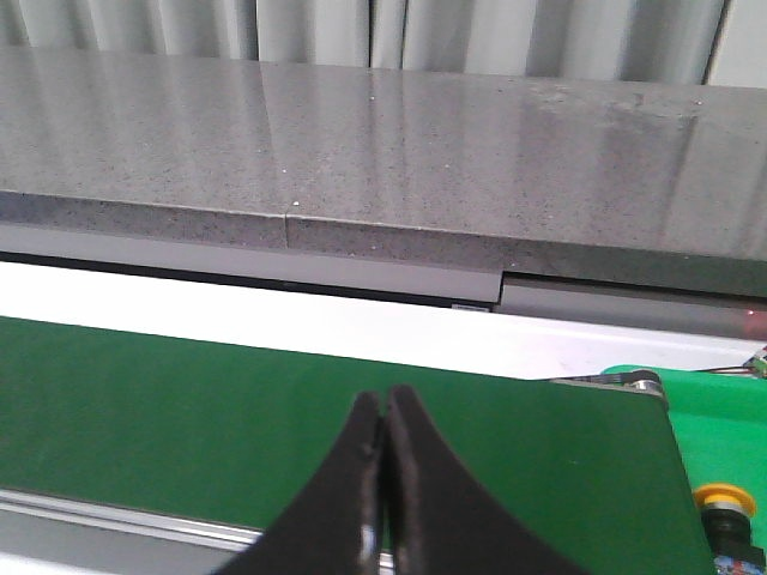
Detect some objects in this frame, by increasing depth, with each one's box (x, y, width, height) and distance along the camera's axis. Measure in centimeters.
- black bottle with orange cap: [694, 483, 72, 92]; 37.4 cm
- green tray: [0, 317, 713, 258]; 38.1 cm
- green tray: [645, 367, 122, 180]; 47.4 cm

